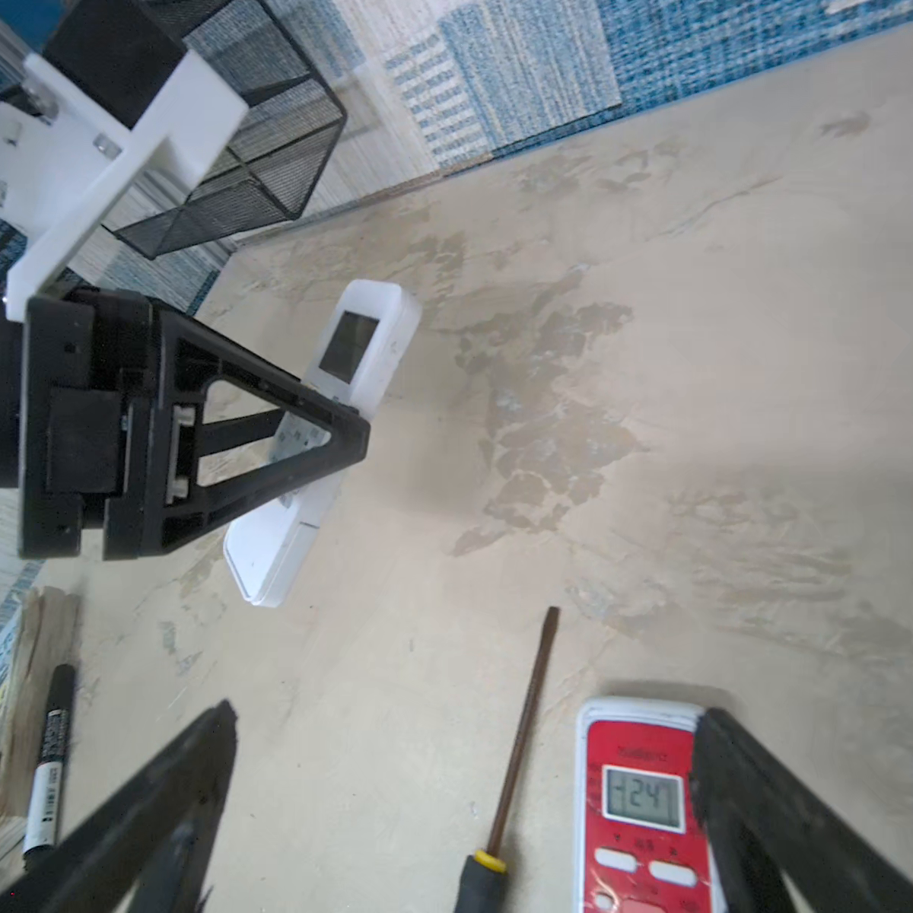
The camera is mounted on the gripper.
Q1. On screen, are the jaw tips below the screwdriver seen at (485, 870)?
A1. no

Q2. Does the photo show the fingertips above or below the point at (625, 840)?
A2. above

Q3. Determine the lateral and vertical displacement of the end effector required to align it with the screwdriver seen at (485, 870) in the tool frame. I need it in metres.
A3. 0.010 right, 0.140 down

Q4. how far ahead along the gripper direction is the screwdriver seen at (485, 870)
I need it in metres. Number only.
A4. 0.049

